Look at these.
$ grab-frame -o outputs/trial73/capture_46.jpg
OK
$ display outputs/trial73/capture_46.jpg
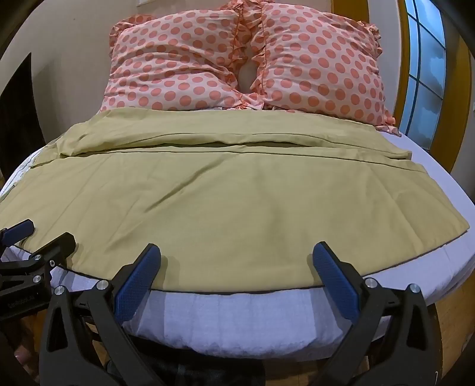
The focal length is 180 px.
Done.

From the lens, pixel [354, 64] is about twelve inches away.
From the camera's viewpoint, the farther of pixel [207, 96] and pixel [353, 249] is pixel [207, 96].
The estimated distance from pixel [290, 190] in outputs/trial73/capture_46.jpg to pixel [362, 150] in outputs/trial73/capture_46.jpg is seven inches.
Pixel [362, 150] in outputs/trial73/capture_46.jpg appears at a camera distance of nine inches.
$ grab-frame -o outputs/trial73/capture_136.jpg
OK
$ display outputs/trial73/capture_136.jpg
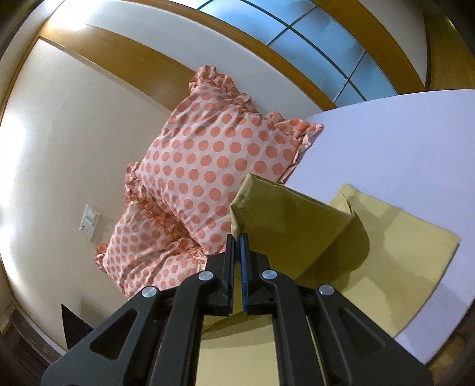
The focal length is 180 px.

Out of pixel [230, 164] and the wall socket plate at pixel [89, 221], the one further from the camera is the wall socket plate at pixel [89, 221].
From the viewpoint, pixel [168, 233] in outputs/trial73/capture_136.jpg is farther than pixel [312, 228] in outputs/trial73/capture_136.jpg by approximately eighteen inches.
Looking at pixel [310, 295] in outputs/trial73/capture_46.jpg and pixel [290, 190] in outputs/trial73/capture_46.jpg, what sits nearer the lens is pixel [310, 295] in outputs/trial73/capture_46.jpg.
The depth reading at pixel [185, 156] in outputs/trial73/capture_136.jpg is seventeen inches.
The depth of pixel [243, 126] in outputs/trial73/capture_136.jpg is sixteen inches.
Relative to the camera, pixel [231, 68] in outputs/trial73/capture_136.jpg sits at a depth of twenty-one inches.
